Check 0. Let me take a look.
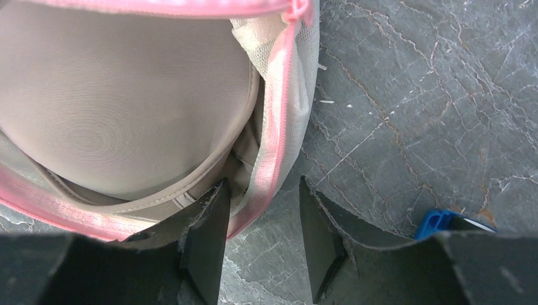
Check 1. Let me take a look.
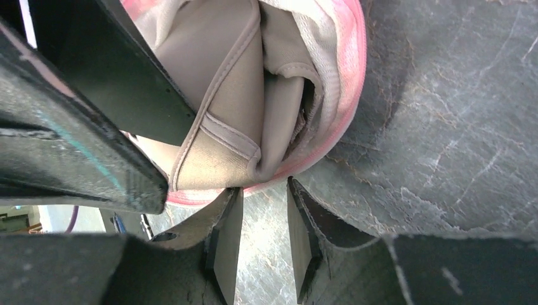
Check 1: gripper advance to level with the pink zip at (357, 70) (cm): 1.6
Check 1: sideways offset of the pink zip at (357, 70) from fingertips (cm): right 3.9
